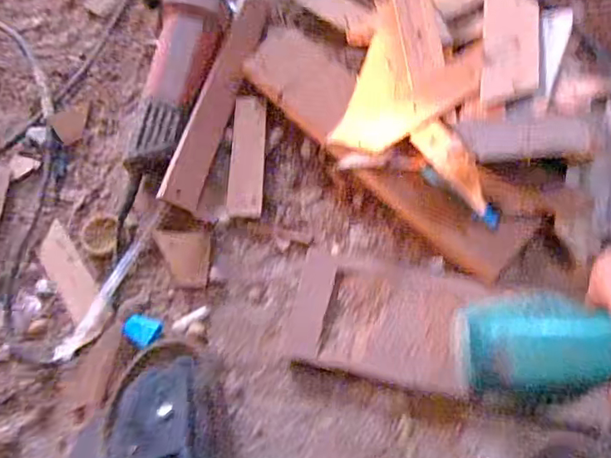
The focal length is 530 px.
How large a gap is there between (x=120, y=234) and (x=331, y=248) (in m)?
0.215

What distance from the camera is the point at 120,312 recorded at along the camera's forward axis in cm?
55.0

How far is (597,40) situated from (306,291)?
0.443 m

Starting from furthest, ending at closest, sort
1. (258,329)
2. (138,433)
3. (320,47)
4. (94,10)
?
(94,10)
(320,47)
(258,329)
(138,433)

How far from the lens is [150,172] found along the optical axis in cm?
55.9

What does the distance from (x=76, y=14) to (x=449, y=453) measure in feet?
2.118

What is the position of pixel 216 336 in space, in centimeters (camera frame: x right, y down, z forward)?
(-8.3, 10.0, 54.1)

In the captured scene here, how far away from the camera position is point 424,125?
1.609 feet

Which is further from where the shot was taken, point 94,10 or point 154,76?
point 94,10

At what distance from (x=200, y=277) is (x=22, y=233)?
194 mm

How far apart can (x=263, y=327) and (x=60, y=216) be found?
0.246 m

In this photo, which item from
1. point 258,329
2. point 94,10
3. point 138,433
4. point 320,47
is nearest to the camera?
point 138,433

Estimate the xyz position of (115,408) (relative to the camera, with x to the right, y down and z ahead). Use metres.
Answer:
(-0.166, 0.156, 0.519)

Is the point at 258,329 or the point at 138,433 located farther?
the point at 258,329

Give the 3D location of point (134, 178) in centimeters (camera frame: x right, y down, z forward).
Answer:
(-17.3, -5.5, 56.4)

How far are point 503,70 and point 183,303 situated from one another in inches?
15.12

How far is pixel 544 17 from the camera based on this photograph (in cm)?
48.3

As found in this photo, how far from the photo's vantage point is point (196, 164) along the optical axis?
56.0 cm

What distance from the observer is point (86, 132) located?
61.4 cm

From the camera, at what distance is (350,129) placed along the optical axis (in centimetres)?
50.5

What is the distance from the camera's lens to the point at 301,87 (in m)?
0.588

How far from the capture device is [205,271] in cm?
55.4

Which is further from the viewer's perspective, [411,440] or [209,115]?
[209,115]
